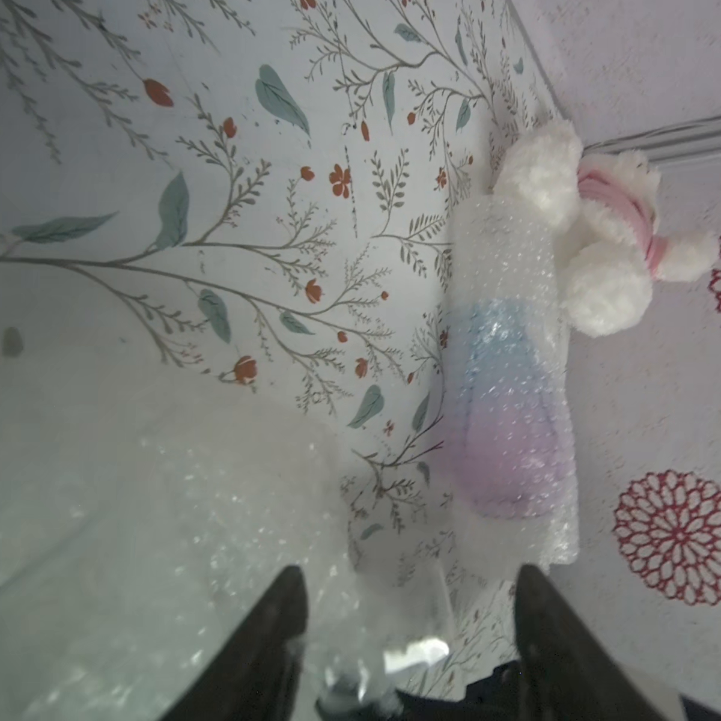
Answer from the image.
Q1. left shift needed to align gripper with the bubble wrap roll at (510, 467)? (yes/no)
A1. no

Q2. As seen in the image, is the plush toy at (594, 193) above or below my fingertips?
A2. above

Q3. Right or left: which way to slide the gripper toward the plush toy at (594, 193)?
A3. right

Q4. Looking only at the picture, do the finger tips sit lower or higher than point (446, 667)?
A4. higher

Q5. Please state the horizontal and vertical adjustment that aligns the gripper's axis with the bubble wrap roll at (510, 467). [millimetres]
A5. right by 66 and down by 104

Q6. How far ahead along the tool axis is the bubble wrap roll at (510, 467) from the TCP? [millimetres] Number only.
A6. 157

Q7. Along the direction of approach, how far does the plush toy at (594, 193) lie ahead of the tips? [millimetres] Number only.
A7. 387

